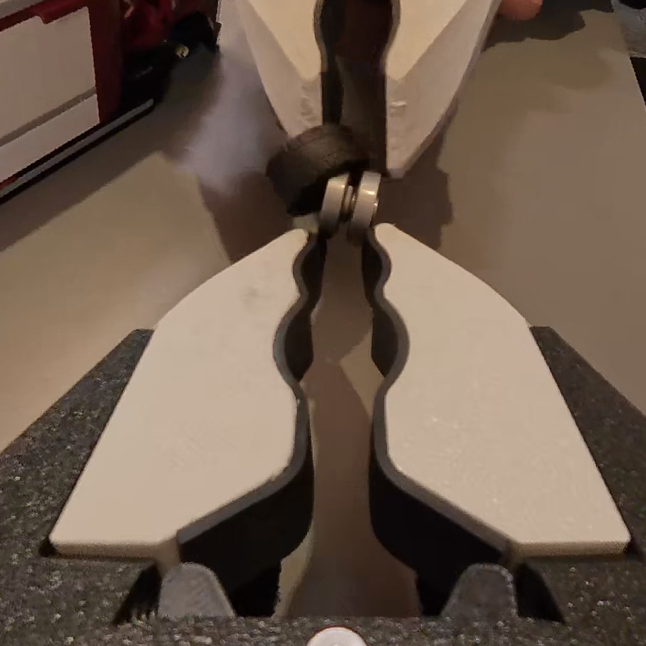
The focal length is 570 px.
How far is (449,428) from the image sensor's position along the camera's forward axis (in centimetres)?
7.8

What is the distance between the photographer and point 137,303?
17.8 cm

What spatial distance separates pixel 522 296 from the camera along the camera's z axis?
219 mm

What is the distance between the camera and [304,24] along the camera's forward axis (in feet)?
0.409

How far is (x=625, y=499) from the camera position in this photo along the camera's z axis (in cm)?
6.9

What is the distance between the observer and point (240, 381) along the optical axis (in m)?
0.086

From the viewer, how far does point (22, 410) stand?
157 millimetres

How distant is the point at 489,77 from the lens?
271 mm
